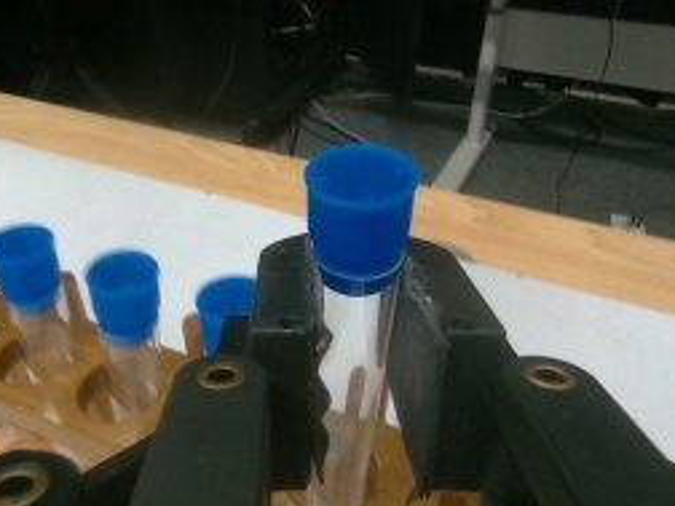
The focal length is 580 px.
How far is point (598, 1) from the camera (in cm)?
157.6
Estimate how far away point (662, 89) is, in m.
1.429
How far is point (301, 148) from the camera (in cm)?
174.9
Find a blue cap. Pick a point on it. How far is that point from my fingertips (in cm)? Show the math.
Where the fingertips would meet: pixel (339, 290), depth ≈ 11.2 cm
Blue cap: pixel (362, 178), depth ≈ 7.5 cm
Ahead = object depth - fingertip depth = 7.5 - 11.2 = -3.7 cm
Right of the fingertips ≈ 0.0 cm
Down from the fingertips ≈ -1.7 cm
Distance = sqrt(ahead^2 + right^2 + down^2) = sqrt((-3.7)^2 + 0.0^2 + (-1.7)^2) = 4.1 cm
